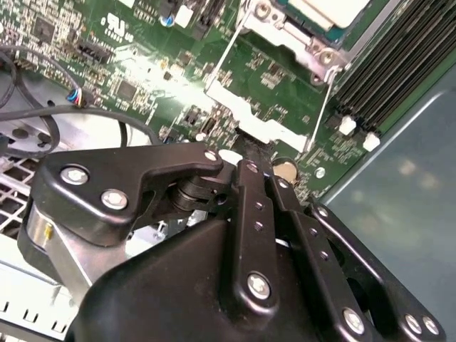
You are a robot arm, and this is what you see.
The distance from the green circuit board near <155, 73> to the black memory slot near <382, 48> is 13.8 centimetres.
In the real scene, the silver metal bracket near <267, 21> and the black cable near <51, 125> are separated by 15.5 centimetres, point to point.
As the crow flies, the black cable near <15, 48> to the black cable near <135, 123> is 8.7 centimetres.
